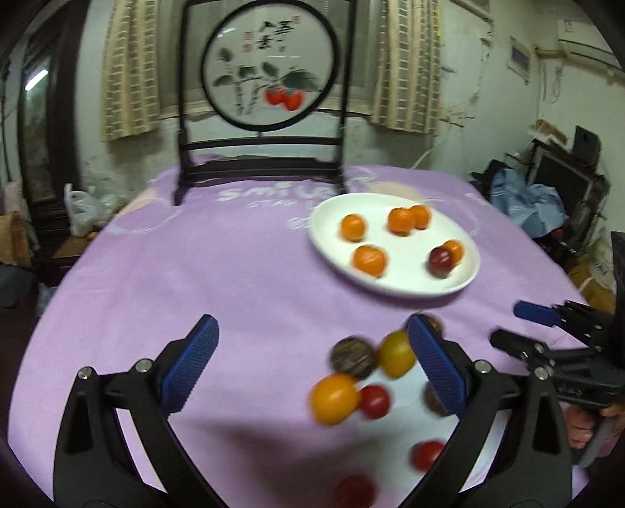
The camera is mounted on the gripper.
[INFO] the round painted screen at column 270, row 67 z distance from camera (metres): 0.348
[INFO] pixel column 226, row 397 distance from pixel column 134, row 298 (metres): 0.158
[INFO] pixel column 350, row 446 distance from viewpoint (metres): 0.130
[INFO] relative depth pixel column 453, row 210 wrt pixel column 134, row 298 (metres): 0.230
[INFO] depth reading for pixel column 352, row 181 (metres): 0.528
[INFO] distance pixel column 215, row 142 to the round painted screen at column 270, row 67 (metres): 0.186
